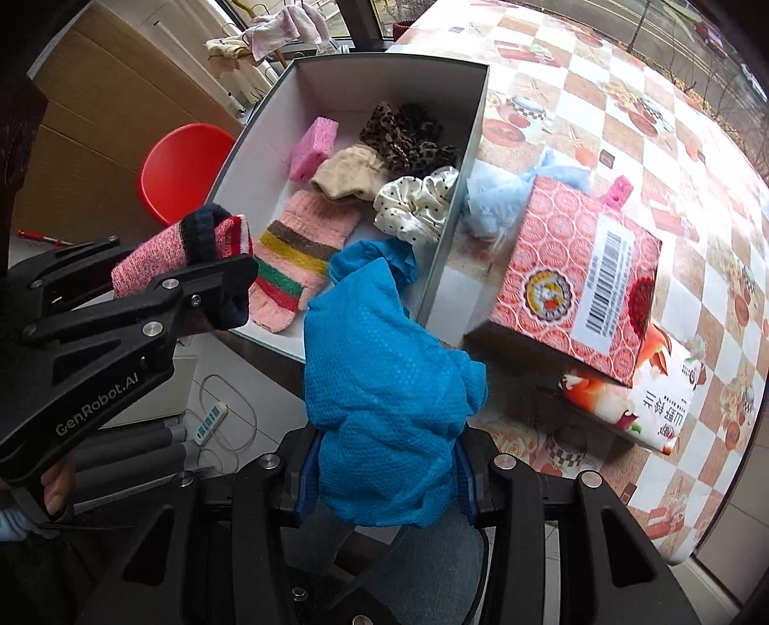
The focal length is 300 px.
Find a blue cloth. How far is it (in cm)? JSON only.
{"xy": [393, 398], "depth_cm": 6.7}
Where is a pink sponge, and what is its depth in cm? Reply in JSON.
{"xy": [316, 144], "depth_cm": 22.9}
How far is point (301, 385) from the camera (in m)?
0.281
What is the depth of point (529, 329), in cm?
10.8
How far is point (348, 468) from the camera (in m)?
0.070
